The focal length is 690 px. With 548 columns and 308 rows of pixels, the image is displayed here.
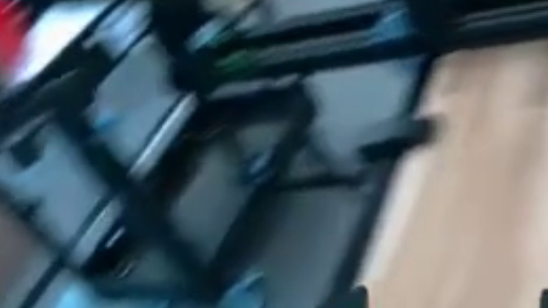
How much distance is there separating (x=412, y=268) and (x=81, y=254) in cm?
176.9

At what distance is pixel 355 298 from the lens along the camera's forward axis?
0.325ft

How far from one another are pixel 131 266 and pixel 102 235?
15.3 cm

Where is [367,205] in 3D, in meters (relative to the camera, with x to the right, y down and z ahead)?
(0.061, 0.033, 0.439)

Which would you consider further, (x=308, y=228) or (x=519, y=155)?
(x=308, y=228)

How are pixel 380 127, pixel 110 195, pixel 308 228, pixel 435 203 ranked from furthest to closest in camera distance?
1. pixel 308 228
2. pixel 110 195
3. pixel 380 127
4. pixel 435 203

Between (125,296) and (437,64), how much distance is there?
1527mm

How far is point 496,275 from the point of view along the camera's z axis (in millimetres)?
347

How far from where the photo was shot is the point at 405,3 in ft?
1.693

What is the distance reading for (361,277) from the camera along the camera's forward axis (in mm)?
391

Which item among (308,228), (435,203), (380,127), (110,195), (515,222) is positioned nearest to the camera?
(515,222)

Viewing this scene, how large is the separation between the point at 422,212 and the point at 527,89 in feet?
0.407

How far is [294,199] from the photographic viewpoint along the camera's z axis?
2.055 metres

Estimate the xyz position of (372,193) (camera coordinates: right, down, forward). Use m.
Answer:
(0.065, 0.026, 0.446)

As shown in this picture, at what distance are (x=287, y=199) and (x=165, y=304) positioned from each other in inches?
17.97

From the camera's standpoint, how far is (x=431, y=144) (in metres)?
0.455

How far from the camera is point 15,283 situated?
226.5 centimetres

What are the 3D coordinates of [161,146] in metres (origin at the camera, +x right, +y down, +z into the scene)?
(-0.341, -0.019, 2.262)

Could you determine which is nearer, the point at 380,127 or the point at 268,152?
the point at 380,127

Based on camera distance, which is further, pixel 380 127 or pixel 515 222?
pixel 380 127

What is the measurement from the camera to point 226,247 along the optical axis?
5.856 feet

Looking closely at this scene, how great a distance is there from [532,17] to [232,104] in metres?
1.867

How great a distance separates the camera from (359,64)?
57.8 cm
